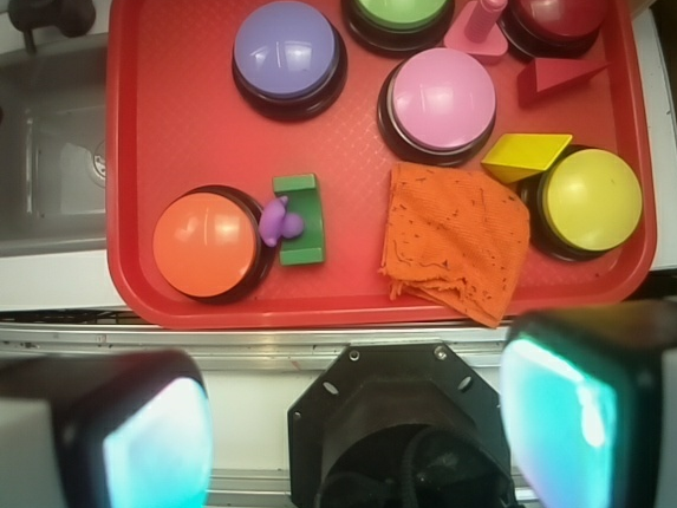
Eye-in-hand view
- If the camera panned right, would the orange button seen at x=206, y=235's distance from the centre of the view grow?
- yes
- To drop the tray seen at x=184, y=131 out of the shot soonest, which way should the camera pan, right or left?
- right
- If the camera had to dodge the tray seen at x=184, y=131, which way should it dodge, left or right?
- right
